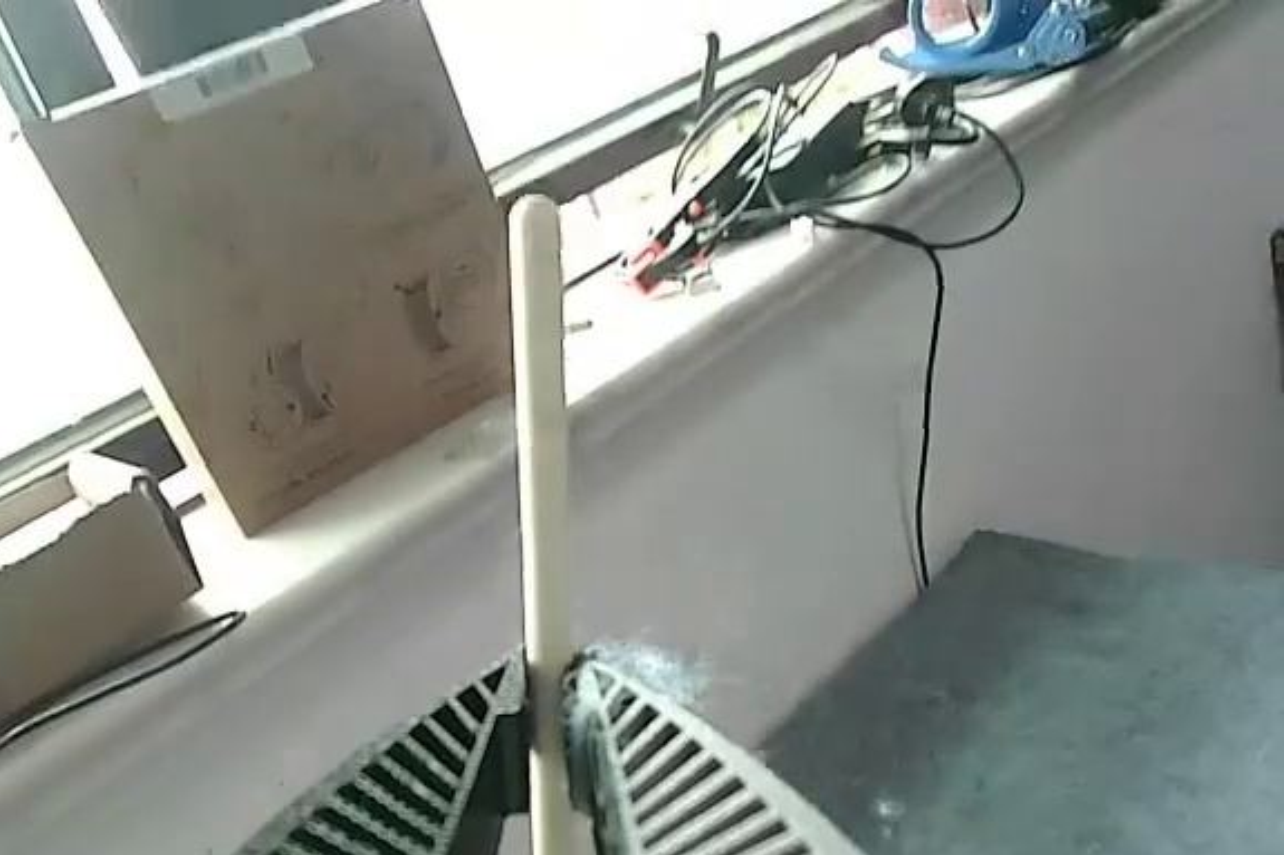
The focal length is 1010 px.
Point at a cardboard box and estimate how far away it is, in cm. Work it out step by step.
Location: (278, 248)
Endpoints: (232, 92), (372, 464)
Span in the image = sqrt((372 - 232)^2 + (464 - 92)^2) = 397 px
True span ≈ 17.2 cm
Depth = focal length * true span / span in the image = 1010 * 17.2 / 397 = 43.8 cm
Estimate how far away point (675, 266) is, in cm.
61.5
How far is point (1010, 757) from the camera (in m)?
0.544
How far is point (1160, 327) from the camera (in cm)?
92.8
